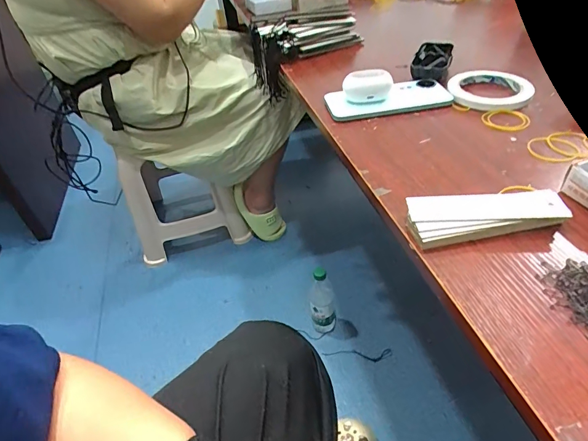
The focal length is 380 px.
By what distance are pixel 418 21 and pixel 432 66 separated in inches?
23.94

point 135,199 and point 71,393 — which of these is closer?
point 71,393

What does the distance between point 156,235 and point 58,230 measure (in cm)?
50.9

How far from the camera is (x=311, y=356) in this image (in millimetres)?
399

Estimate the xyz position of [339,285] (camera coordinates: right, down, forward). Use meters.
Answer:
(0.145, 0.207, 1.216)

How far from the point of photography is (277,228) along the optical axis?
1362 millimetres

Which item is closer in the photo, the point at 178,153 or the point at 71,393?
the point at 71,393

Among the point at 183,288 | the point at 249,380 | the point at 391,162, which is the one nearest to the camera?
the point at 249,380

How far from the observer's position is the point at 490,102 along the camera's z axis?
50.2cm

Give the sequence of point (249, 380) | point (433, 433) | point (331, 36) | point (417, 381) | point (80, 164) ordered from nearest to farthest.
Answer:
point (249, 380)
point (331, 36)
point (433, 433)
point (417, 381)
point (80, 164)

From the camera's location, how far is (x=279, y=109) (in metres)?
0.964

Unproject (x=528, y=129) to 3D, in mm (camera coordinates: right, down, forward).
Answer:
(276, -108, 449)

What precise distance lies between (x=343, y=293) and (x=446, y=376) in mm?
359

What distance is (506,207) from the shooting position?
324mm

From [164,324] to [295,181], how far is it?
77.2 cm

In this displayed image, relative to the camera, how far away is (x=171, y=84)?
0.922 m

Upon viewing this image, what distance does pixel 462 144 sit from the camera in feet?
1.414

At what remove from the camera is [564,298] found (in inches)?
10.70

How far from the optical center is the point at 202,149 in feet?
3.416

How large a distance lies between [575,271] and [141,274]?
1.329 m

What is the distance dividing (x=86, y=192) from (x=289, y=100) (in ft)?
2.487

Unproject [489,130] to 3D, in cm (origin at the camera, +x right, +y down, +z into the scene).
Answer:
(23.3, -10.8, 45.5)

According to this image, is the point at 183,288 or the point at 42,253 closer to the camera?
the point at 183,288
